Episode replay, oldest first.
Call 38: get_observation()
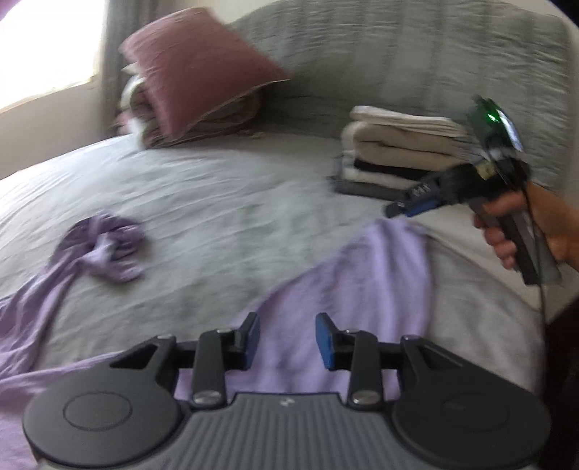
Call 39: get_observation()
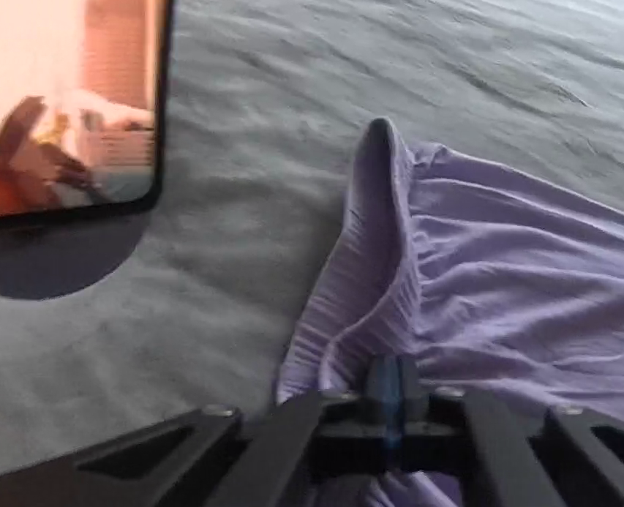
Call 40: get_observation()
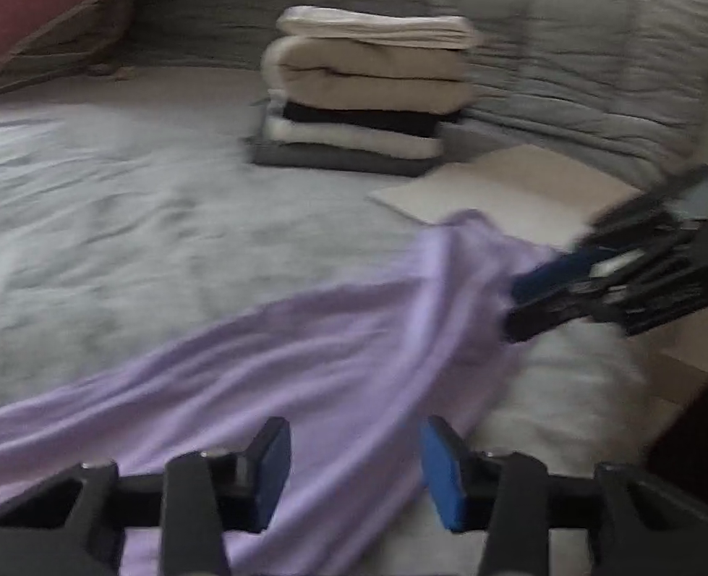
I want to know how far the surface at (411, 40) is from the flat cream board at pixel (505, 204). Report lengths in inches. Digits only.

6.8

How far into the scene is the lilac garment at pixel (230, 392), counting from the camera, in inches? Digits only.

9.4

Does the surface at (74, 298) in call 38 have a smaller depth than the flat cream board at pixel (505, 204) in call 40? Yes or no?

yes

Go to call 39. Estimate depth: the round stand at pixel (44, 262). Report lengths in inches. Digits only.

6.7

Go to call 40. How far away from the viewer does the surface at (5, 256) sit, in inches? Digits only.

13.0

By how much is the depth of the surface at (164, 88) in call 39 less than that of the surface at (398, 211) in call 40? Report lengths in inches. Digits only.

12.2

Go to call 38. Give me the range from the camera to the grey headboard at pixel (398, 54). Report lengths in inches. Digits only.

22.7

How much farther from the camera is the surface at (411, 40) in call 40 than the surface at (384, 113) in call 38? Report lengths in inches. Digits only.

3.4

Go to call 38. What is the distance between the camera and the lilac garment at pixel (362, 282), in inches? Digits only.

10.1

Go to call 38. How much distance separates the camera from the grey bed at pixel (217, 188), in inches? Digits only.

18.1

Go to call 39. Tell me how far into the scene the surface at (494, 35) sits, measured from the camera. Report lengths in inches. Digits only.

15.0

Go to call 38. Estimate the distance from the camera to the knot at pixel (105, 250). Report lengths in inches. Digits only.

9.7

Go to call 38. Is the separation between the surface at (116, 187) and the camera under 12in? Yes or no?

no

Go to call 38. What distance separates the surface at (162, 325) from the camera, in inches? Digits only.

7.8

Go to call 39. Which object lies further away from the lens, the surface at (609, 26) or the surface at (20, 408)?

surface at (609, 26)

